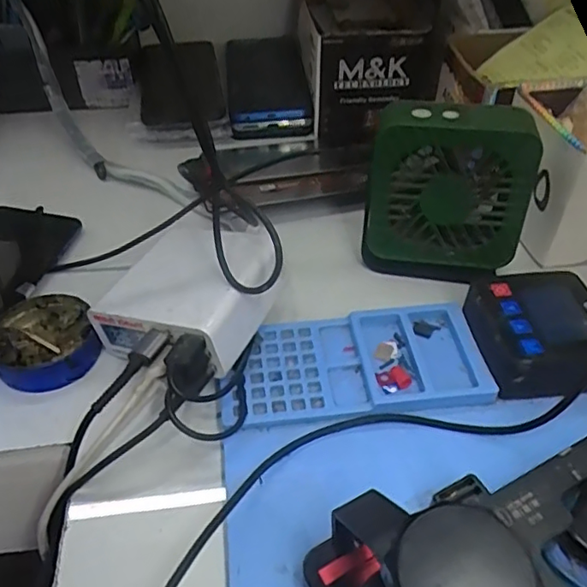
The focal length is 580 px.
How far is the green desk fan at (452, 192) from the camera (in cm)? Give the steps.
Opposite edges: (449, 104), (449, 282)
True size ≈ 11.4 cm
Apparent size = 282 - 104 = 178 px
Depth = focal length · true size / apparent size = 580 · 11.4 / 178 = 37.1 cm
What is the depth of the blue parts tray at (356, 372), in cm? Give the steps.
Opposite edges: (246, 376), (480, 351)
True size ≈ 13.6 cm
Apparent size = √((480 - 246)² + (376 - 351)²) = 235 px
Depth = focal length · true size / apparent size = 580 · 13.6 / 235 = 33.6 cm
